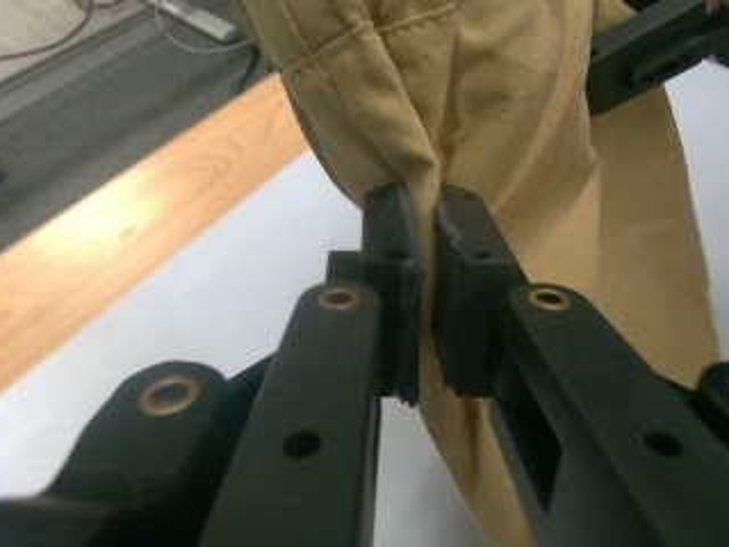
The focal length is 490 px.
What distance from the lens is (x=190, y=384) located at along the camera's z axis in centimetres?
6.7

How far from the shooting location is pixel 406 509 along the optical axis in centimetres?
22.1

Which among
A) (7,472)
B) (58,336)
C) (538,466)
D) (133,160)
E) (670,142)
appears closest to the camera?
(538,466)

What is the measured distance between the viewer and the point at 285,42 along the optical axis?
0.331 feet

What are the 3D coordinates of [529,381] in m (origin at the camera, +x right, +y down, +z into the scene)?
(0.023, 0.015, 0.068)

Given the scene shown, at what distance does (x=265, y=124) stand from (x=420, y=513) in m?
0.30

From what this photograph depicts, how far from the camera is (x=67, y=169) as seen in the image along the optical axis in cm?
113.7

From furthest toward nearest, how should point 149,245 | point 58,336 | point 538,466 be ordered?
point 149,245 → point 58,336 → point 538,466

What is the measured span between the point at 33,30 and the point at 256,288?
161.8 cm

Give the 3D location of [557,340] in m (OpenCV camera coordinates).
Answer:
(0.027, 0.009, 0.067)

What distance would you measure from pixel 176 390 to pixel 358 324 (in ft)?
0.09

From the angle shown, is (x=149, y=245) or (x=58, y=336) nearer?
(x=58, y=336)

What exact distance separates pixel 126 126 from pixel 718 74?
1226 millimetres

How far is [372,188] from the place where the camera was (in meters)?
0.11

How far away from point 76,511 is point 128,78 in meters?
1.53

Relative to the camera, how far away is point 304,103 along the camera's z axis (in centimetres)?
10.7

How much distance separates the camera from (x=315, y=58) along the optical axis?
0.330ft

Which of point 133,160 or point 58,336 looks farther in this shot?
point 133,160

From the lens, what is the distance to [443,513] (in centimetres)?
22.0

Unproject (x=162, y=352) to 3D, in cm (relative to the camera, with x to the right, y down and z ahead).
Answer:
(-10.4, 4.1, 25.8)

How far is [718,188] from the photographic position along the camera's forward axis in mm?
330

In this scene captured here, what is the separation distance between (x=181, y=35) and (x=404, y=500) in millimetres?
1587
